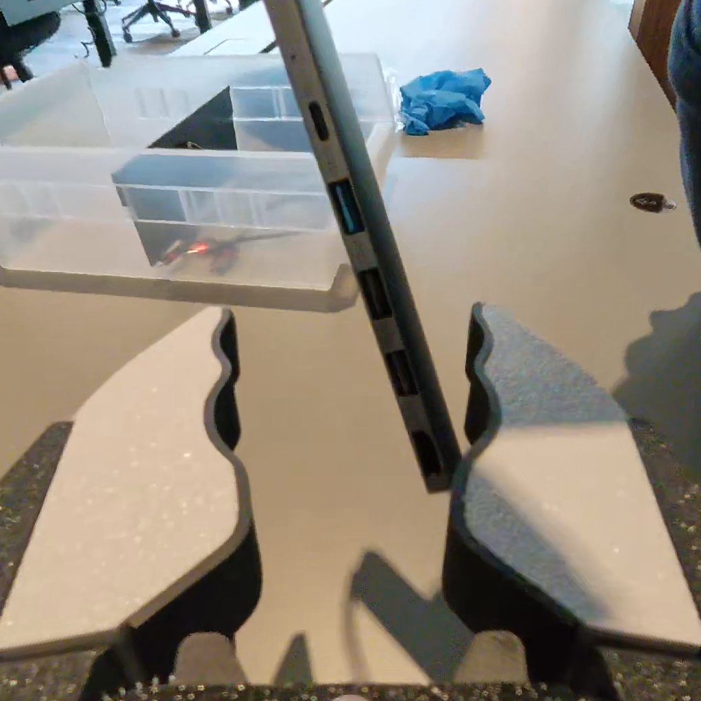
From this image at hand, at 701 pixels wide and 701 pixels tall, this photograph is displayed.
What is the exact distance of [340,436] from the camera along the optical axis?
0.288m

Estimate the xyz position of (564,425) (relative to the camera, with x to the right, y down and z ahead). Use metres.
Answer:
(0.035, 0.012, 0.088)

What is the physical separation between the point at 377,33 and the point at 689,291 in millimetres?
813

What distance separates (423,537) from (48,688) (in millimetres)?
203

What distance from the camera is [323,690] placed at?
0.168 ft

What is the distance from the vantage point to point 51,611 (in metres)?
0.062

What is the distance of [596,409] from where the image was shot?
91 millimetres

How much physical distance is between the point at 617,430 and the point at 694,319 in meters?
0.308

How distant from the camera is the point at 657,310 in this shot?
349 mm

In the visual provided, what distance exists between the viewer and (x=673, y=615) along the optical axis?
61mm

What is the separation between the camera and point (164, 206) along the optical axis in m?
0.361

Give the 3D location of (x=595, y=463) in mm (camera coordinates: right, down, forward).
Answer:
(37, 17, 81)

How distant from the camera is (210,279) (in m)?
0.404

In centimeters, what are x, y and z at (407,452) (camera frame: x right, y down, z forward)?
(3.0, 5.2, 27.8)

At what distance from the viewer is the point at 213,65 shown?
19.42 inches
